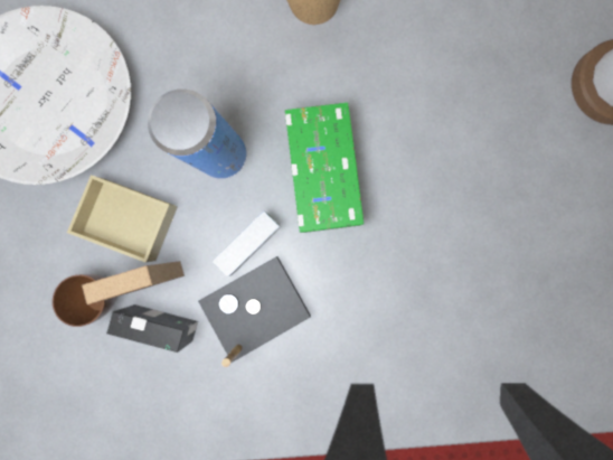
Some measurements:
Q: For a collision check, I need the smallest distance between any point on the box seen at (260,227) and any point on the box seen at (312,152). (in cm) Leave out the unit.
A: 2.1
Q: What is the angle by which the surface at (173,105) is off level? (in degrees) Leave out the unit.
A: 0
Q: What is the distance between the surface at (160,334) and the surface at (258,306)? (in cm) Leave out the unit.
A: 9.4
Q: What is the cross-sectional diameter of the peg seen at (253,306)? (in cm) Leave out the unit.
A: 1.3
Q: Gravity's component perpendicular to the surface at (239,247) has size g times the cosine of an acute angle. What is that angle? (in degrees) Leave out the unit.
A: 0
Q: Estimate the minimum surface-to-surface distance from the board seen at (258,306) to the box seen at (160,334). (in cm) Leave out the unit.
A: 1.3
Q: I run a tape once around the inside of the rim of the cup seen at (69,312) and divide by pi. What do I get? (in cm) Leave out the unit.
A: 4.7
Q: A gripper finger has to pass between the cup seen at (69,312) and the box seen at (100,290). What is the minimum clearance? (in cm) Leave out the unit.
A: 0.6
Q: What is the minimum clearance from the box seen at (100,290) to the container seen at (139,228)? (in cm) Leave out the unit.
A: 0.7
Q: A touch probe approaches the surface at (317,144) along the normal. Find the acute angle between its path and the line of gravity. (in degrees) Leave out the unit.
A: 0
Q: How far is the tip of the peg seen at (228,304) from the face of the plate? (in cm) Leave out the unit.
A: 0.7
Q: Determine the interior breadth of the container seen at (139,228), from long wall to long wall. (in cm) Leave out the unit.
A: 5.6
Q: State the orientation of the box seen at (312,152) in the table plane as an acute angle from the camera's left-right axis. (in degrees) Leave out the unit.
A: 83
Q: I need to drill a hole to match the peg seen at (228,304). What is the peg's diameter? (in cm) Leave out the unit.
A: 1.8
